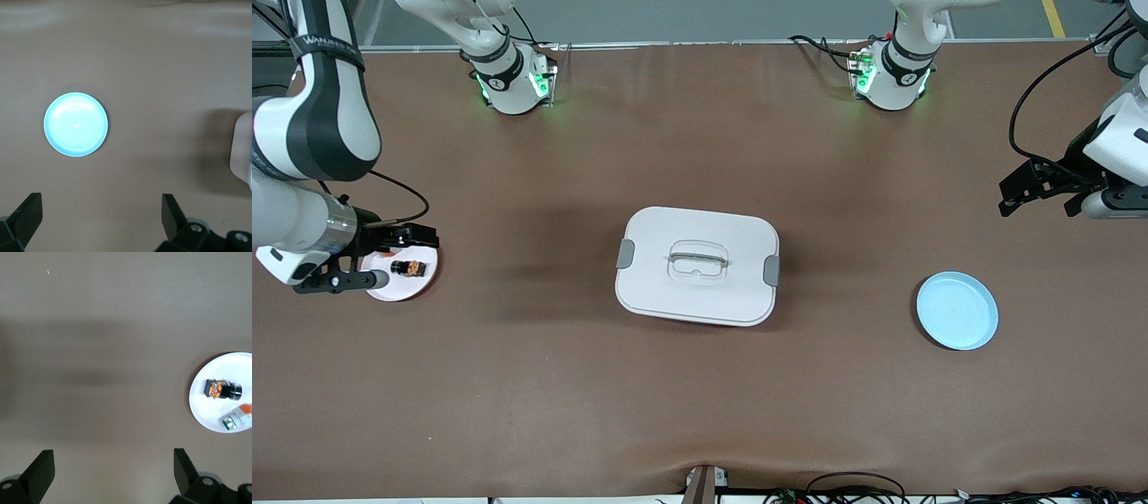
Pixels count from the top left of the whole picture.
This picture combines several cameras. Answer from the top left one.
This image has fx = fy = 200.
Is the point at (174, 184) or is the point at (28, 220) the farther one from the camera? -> the point at (174, 184)
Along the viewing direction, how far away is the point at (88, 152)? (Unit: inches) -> 23.1 inches
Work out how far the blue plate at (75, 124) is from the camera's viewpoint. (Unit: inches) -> 23.3 inches
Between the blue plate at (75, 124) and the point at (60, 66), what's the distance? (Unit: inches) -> 6.9 inches
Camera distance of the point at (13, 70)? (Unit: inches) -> 22.9 inches
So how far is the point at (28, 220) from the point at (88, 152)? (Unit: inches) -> 18.3 inches
